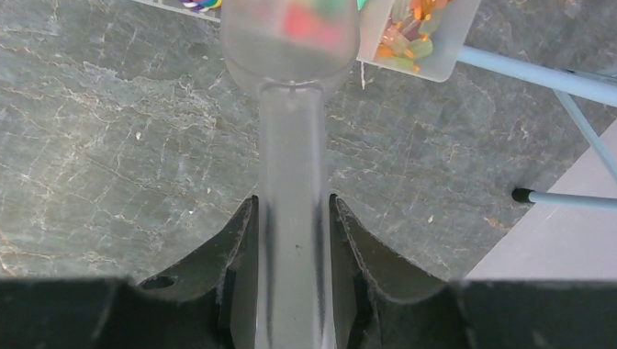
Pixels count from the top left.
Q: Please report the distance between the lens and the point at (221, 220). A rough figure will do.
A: I'd say 35cm.
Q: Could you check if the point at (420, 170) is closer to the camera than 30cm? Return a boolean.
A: false
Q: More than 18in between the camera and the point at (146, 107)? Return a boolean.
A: false
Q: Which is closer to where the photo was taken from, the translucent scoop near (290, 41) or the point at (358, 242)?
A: I'd say the point at (358, 242).
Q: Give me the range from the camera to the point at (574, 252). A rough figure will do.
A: Its depth is about 52cm.
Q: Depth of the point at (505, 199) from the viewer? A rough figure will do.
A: Looks like 51cm.
